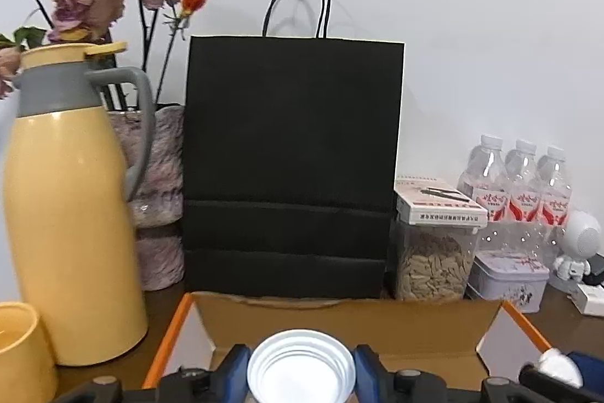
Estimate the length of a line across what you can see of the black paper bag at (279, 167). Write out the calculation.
Real span ≈ 25.6 cm
Edge pixels: (183, 162), (394, 174)
Span in the image = √((394 - 183)² + (174 - 162)²) = 211 px
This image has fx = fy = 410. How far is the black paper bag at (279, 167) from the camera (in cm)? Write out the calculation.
Distance = focal length · real span / span in the image = 410 · 25.6 / 211 = 49.7 cm
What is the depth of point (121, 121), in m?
0.43
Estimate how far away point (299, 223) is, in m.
0.50
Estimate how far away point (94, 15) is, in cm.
32.1
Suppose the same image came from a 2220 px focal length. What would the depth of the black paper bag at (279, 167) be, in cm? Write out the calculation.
Distance = focal length · real span / span in the image = 2220 · 25.6 / 211 = 269.3 cm
